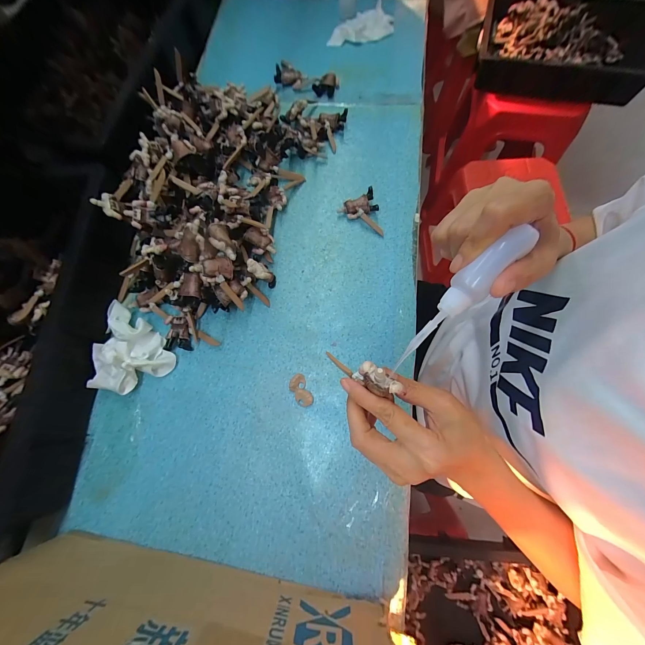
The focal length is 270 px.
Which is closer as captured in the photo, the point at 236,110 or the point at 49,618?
the point at 49,618

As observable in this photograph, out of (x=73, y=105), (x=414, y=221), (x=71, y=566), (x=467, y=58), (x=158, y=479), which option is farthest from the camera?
(x=467, y=58)

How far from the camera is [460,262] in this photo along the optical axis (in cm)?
17.4

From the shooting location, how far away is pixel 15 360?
35.9cm

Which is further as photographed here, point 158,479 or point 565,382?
point 158,479

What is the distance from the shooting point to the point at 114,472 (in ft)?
1.125

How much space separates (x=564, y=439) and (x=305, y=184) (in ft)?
1.464

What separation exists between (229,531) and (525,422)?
33.2 centimetres

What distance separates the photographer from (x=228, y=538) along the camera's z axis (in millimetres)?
318

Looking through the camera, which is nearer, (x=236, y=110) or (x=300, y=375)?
(x=300, y=375)

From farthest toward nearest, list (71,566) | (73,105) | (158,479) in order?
(73,105) > (158,479) > (71,566)

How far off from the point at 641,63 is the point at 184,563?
1.374 m

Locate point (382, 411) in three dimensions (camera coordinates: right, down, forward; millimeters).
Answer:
(43, 63, 196)

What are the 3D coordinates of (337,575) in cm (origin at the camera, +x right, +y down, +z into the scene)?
(1.6, 27.6, 30.1)

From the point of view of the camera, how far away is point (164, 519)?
326 mm

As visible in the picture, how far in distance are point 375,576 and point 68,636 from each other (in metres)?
0.265

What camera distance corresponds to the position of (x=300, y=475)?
1.083 ft

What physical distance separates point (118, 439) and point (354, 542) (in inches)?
12.45

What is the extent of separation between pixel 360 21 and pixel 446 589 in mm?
1086

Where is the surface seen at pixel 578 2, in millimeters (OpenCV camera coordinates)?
(642, -804, 687)

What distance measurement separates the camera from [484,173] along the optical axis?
0.796 meters

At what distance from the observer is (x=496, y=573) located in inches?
19.81

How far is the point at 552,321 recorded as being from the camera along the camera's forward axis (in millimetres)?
233
